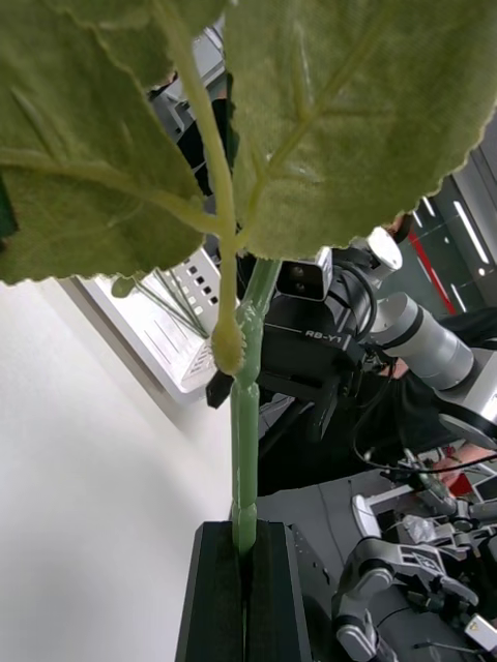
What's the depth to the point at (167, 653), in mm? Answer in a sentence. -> Looking through the camera, the point at (167, 653) is about 428 mm away.
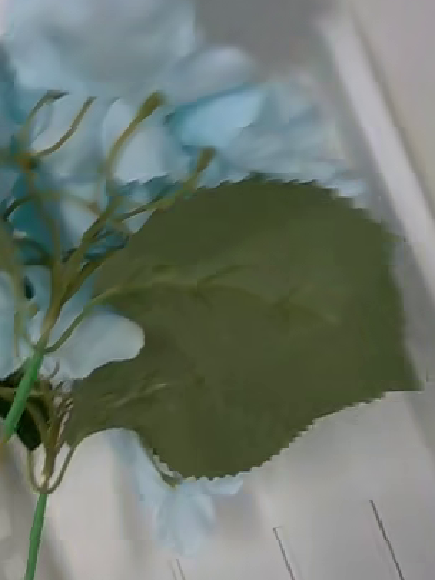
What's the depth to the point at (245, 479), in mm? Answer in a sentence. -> Looking through the camera, the point at (245, 479) is about 288 mm away.
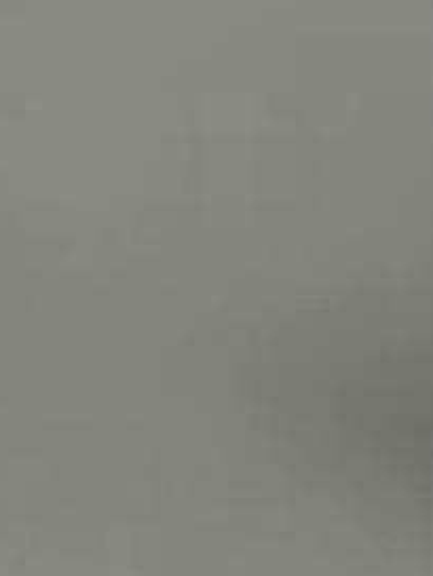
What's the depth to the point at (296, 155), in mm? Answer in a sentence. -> Looking through the camera, the point at (296, 155) is about 375 mm away.
